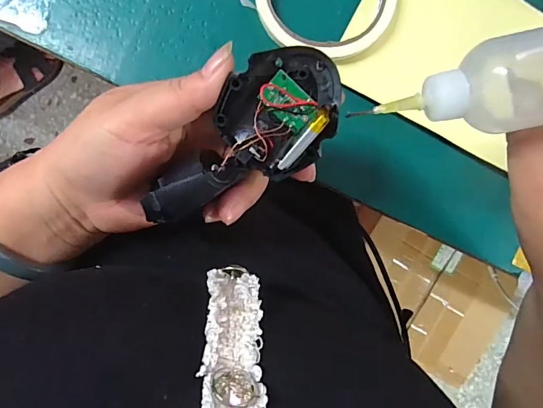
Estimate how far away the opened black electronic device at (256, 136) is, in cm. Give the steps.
Edges: (305, 46), (180, 220)
Actual span ≈ 10.1 cm
Span in the image = √((305 − 180)² + (220 − 46)²) = 214 px
Focal length ≈ 400 px
Depth = focal length × actual span ÷ span in the image = 400 × 10.1 ÷ 214 = 18.9 cm
